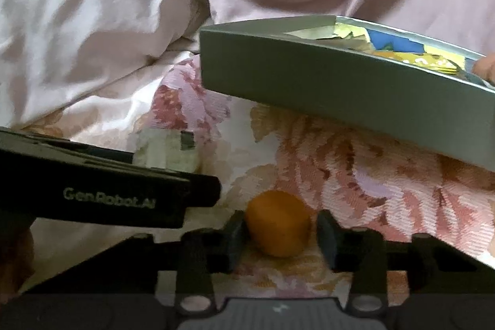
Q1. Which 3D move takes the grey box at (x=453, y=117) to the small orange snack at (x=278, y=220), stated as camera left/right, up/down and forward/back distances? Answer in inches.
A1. left 2.9, down 1.7 and forward 0.6

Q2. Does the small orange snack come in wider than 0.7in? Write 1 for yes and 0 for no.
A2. 1

